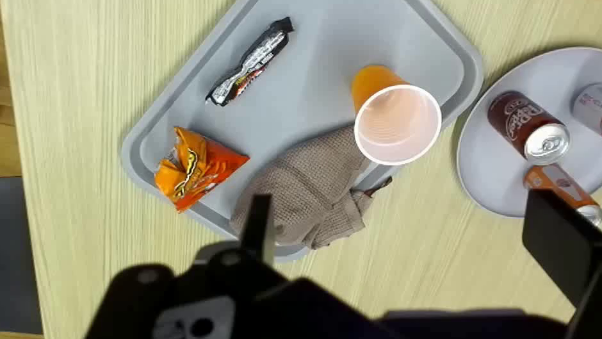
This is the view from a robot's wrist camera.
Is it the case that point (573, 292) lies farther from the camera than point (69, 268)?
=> no
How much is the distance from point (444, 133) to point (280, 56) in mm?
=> 250
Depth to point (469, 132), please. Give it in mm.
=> 629
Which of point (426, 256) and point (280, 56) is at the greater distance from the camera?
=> point (426, 256)
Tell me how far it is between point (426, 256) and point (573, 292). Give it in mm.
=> 641
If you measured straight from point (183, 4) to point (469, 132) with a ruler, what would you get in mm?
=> 399
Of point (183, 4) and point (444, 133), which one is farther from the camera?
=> point (444, 133)
